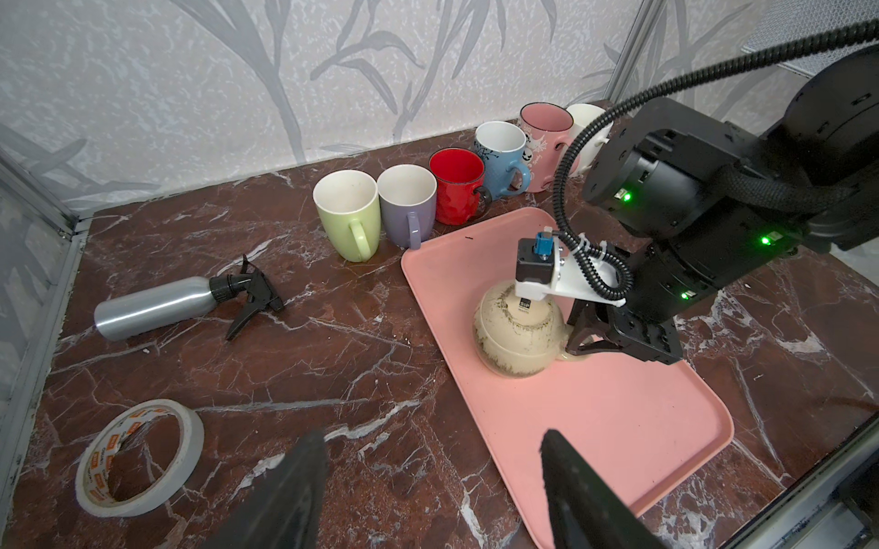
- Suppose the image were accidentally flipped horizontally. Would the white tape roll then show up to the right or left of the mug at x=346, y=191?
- right
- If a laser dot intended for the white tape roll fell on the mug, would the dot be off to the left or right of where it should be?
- right
